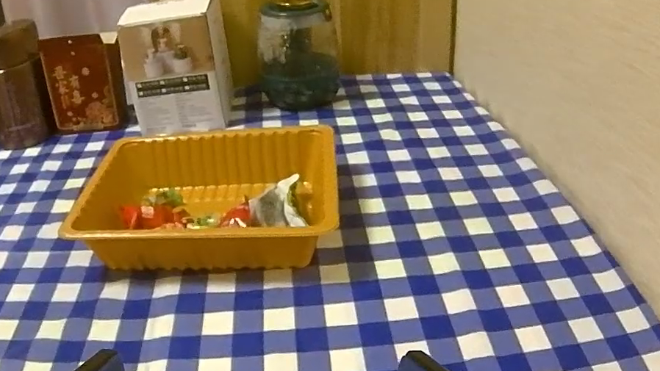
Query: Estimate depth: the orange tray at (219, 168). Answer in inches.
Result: Depth: 26.3 inches.
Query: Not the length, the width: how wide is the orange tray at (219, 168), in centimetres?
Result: 27.1 centimetres or so.
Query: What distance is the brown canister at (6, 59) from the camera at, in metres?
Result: Depth: 0.756 metres.
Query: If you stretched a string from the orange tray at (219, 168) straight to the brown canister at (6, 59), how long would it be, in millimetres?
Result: Around 399 millimetres.
